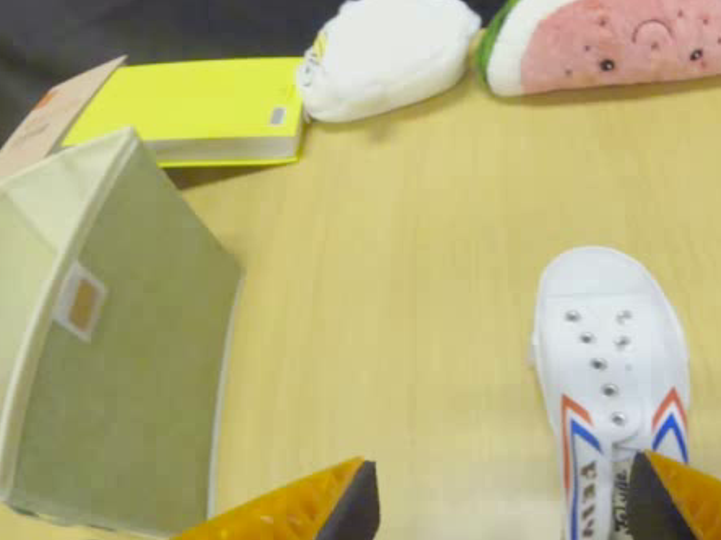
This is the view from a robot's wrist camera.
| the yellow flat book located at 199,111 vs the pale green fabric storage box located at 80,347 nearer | the pale green fabric storage box |
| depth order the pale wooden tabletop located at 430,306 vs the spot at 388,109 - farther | the spot at 388,109 |
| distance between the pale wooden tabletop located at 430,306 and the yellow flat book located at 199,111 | 36.0 centimetres |
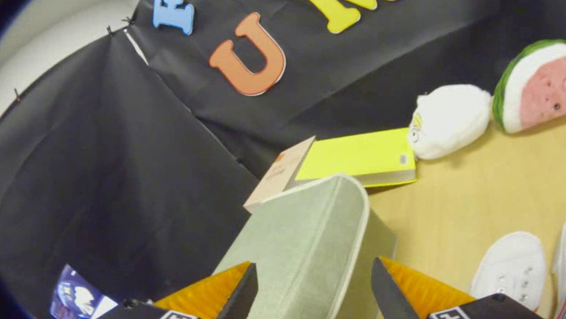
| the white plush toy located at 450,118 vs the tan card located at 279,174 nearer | the white plush toy |
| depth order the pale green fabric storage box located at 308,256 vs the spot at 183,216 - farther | the spot at 183,216 |
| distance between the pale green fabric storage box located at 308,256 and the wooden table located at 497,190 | 28.9 centimetres |
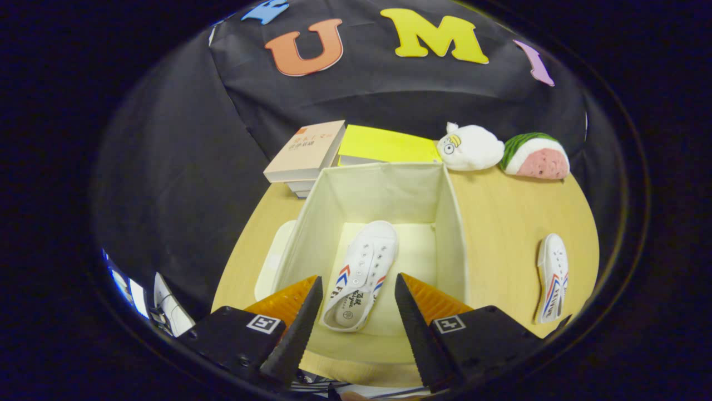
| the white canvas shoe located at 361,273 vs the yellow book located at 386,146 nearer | the white canvas shoe |
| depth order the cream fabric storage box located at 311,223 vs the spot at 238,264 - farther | the spot at 238,264 |
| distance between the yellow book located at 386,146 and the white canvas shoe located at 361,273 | 34.0 centimetres |
